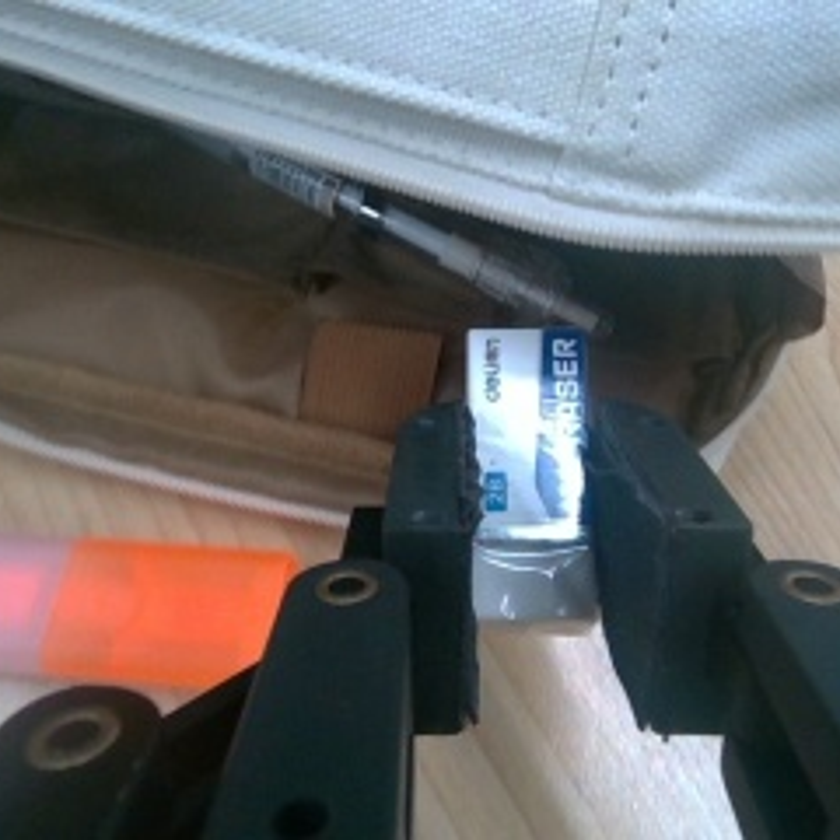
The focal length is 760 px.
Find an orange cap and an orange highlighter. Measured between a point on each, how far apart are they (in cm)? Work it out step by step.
Orange cap: pixel (162, 607), depth ≈ 12.9 cm
Orange highlighter: pixel (113, 610), depth ≈ 12.9 cm
Difference in the image plane ≈ 0.8 cm
Depth difference = 12.9 − 12.9 = 0.0 cm
Distance = √(difference in the image plane² + depth difference²) = √(0.8² + 0.0²) = 0.8 cm
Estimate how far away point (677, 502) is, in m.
0.075
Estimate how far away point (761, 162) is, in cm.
8.7
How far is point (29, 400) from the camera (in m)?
0.152
